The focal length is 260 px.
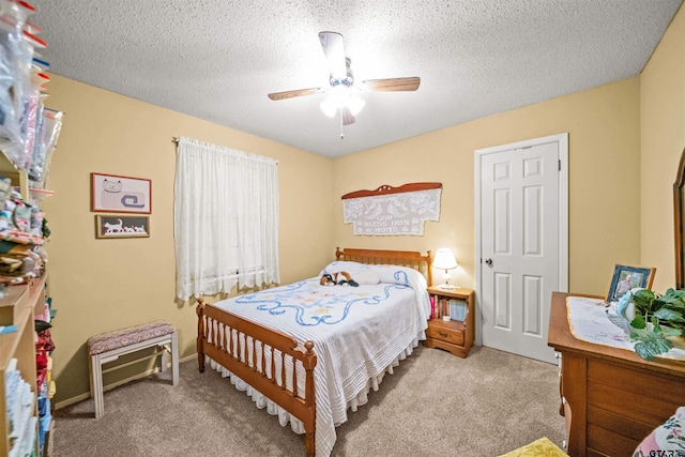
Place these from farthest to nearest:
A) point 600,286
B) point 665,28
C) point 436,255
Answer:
1. point 436,255
2. point 600,286
3. point 665,28

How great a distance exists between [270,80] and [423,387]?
114 inches

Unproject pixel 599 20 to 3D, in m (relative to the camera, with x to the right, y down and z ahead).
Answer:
(1.55, -1.25, 1.60)

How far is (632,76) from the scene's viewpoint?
220cm

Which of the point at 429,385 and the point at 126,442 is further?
the point at 429,385

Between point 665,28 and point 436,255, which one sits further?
point 436,255

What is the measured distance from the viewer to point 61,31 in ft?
5.34

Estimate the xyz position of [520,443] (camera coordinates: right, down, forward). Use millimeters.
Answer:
(1140, 1376, 1694)

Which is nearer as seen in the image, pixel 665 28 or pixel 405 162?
pixel 665 28

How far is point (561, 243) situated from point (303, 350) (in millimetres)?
2593

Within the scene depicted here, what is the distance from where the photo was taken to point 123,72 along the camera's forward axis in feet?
6.77

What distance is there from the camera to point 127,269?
246 cm

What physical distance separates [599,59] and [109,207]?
4.13 meters

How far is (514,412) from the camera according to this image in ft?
6.48

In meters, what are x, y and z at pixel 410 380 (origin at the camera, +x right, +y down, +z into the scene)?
(0.62, 1.38, 2.40)

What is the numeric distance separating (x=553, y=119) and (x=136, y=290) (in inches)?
171

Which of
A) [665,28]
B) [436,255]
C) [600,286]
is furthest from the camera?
[436,255]

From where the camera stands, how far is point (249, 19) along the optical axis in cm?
156

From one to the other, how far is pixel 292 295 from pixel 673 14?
3.37 metres

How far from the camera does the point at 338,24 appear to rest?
1589 millimetres

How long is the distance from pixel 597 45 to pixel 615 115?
2.71 feet

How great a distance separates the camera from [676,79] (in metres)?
1.58

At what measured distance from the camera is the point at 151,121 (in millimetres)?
2582
